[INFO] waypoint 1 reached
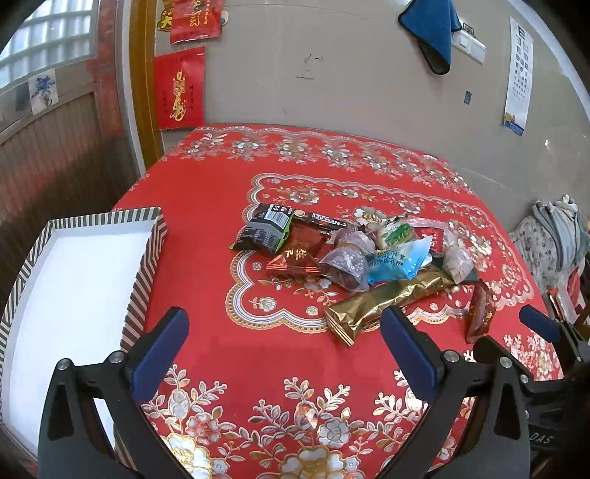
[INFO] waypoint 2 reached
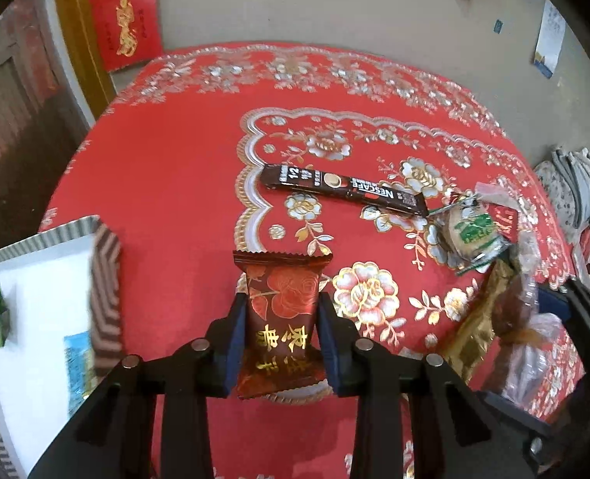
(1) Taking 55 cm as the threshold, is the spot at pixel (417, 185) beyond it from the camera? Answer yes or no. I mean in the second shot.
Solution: No.
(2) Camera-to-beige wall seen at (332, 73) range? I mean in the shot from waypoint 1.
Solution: About 50.6 cm.
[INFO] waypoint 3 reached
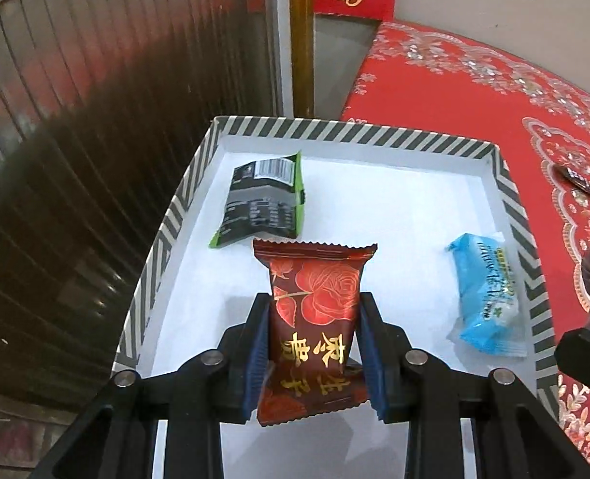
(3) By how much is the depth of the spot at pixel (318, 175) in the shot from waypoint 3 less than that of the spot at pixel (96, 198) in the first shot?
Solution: 22.8 cm.
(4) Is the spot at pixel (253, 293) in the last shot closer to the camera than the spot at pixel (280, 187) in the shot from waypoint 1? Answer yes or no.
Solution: Yes.
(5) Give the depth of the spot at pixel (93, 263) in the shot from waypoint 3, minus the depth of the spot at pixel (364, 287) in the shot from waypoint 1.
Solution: 5.4 cm.
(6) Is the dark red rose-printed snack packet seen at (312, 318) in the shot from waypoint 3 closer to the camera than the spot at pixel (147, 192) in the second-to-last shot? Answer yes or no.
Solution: Yes.
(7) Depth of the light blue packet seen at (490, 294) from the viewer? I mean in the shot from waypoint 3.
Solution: About 13.8 cm.
